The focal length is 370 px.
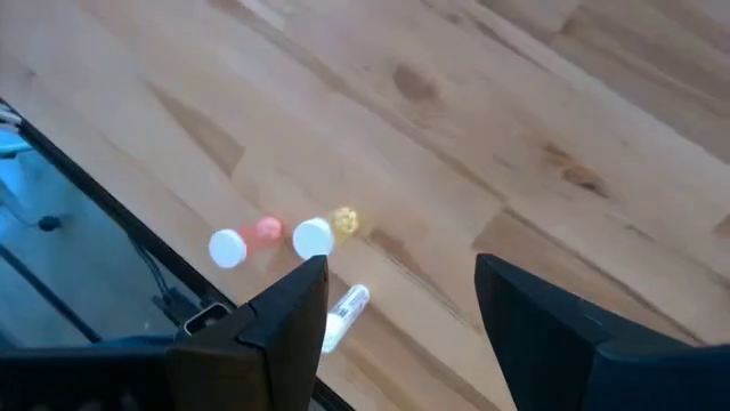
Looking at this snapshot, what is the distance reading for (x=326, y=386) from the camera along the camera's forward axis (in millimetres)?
330

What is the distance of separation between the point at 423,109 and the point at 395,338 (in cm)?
18.0

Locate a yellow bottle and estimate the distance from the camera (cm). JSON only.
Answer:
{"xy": [322, 232], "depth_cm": 23.1}

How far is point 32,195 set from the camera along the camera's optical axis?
1631 mm

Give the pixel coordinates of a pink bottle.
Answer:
(245, 241)

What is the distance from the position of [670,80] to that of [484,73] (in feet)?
0.342

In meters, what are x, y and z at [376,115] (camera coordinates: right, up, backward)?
(0.004, 0.066, -0.268)

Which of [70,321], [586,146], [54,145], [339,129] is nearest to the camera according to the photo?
[586,146]

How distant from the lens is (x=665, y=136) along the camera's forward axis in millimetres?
217

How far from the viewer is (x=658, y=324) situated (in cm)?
23.8

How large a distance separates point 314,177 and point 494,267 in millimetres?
217

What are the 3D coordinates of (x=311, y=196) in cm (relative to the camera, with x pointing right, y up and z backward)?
(-4.8, 0.8, -29.7)

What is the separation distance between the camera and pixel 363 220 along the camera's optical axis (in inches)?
11.29

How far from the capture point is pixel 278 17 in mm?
276

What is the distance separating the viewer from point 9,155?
1.606 meters

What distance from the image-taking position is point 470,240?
0.264m

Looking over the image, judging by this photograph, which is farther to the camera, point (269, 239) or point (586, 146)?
point (269, 239)

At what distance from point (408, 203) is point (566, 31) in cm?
14.7
